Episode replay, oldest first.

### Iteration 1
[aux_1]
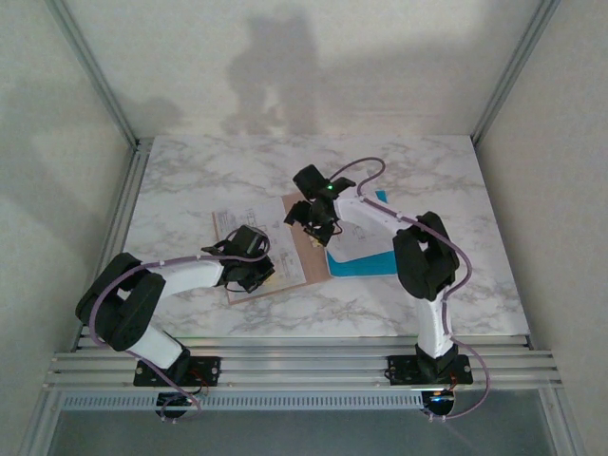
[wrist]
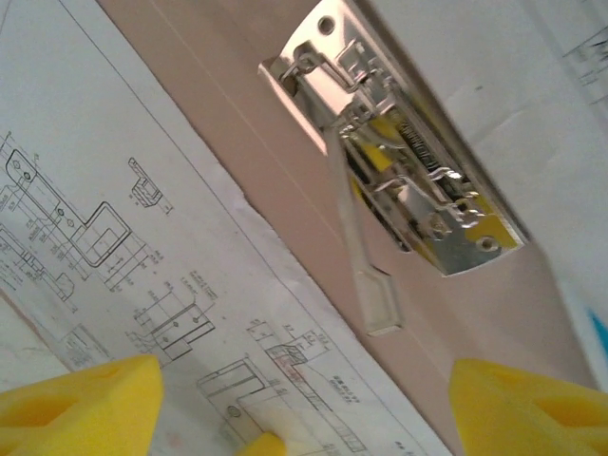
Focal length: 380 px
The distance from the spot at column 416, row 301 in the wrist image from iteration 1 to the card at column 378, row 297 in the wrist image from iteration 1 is 6.0 centimeters.

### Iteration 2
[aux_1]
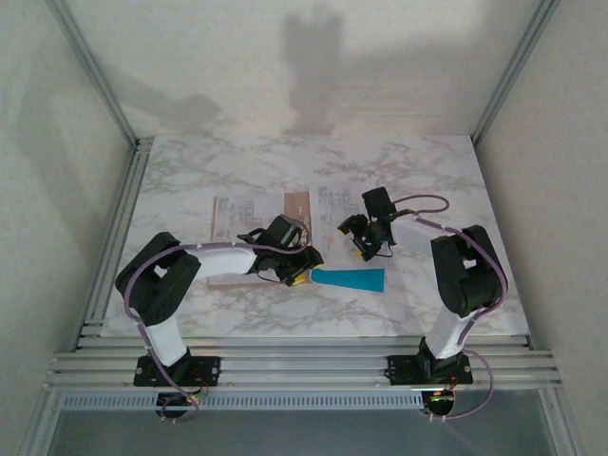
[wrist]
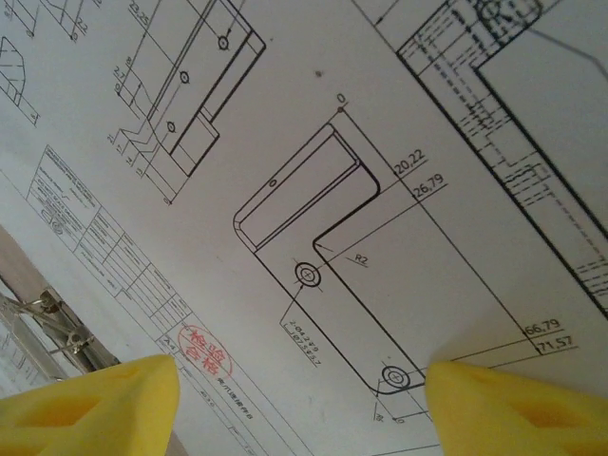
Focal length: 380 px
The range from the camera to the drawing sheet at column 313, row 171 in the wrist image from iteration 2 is 8.2 centimeters.
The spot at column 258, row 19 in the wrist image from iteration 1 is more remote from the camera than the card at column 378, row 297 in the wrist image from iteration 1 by 3.2 centimeters.
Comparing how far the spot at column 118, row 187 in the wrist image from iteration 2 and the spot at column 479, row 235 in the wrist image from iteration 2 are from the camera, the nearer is the spot at column 479, row 235 in the wrist image from iteration 2.
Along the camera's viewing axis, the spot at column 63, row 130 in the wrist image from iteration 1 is 17.7 centimeters out.
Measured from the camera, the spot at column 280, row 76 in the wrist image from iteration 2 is 7.7 centimeters away.
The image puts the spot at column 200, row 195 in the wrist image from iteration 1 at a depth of 16.2 centimeters.
